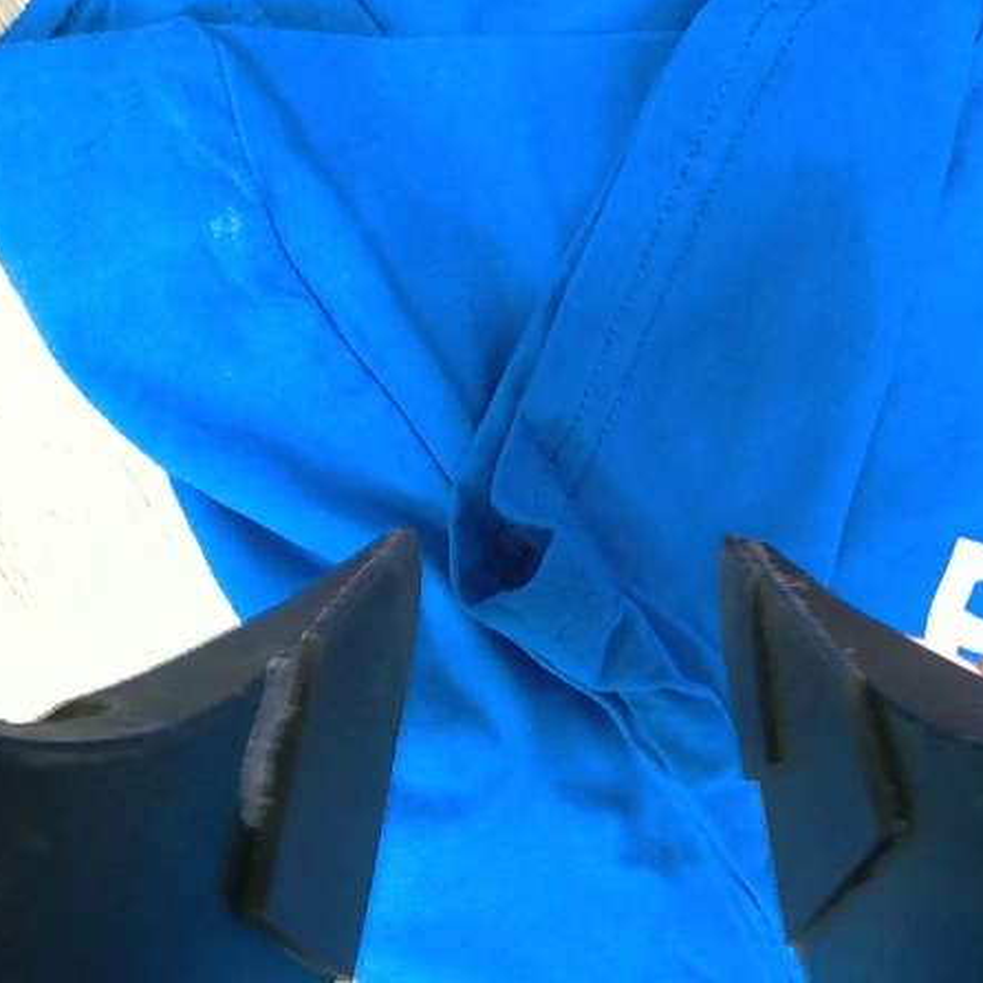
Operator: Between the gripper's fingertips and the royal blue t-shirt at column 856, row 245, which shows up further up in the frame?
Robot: the royal blue t-shirt at column 856, row 245
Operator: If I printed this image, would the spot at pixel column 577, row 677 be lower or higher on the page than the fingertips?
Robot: lower
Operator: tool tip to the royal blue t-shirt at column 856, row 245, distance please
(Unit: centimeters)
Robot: 8.4 cm
